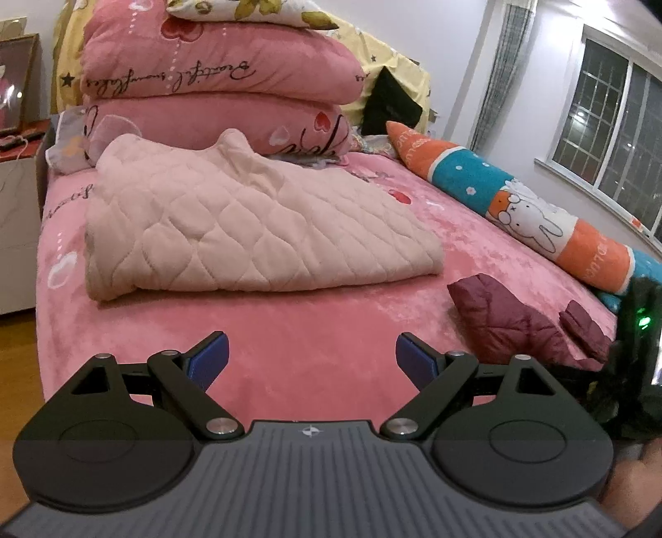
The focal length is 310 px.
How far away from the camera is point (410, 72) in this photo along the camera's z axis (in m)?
1.273

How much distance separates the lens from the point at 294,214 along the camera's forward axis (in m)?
0.288

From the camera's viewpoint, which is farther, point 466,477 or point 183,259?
point 183,259

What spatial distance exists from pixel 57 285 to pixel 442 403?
0.302 metres

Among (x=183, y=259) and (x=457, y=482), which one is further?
(x=183, y=259)

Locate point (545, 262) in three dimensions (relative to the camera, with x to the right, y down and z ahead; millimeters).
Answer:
(606, 2, 633)

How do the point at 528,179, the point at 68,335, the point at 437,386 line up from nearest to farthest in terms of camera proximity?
the point at 437,386 < the point at 68,335 < the point at 528,179

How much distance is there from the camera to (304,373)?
20.2 centimetres

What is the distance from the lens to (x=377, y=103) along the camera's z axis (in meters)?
1.175

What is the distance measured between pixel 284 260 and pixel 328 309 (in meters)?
0.059

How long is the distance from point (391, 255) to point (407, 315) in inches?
2.55

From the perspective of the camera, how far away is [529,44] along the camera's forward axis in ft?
4.666

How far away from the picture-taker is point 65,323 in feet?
0.582

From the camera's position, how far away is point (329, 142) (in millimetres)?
589

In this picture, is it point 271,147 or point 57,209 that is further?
point 271,147

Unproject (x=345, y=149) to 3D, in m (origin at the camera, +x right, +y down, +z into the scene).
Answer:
(0.066, -0.243, 0.626)

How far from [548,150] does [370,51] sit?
1.615m

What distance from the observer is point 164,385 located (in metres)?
0.073

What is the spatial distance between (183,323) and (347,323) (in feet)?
0.439

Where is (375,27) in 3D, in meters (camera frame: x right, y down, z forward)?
(0.279, -1.081, 1.079)

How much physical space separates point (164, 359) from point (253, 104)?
0.494 m

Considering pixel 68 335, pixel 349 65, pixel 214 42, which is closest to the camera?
pixel 68 335

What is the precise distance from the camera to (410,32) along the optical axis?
3.996 feet
